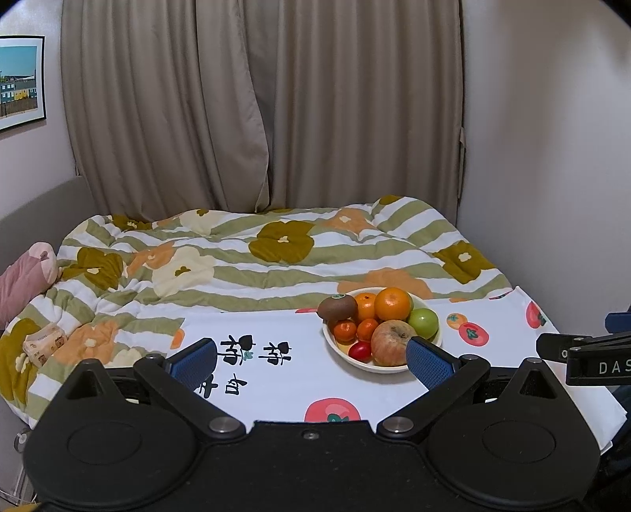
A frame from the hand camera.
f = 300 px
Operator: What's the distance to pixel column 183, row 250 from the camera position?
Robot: 1117mm
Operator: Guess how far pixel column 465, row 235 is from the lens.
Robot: 1471mm
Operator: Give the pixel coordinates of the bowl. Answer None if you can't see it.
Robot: column 355, row 360
